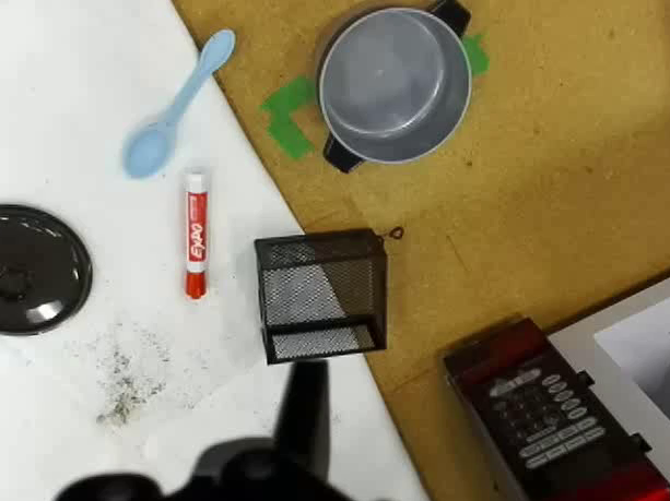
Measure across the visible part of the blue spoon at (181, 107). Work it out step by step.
True size ≈ 14.2 cm
Opposite edges: (127, 175), (235, 42)
Size in the image = √((235 - 127)² + (175 - 42)²) = 171 px
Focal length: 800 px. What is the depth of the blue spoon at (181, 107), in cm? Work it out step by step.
Depth = focal length × true size / size in the image = 800 × 14.2 / 171 = 66.4 cm
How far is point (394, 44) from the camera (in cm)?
68.6
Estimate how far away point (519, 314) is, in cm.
85.6
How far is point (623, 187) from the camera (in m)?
0.814
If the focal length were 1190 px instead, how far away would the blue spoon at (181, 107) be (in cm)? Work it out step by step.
Depth = focal length × true size / size in the image = 1190 × 14.2 / 171 = 98.8 cm
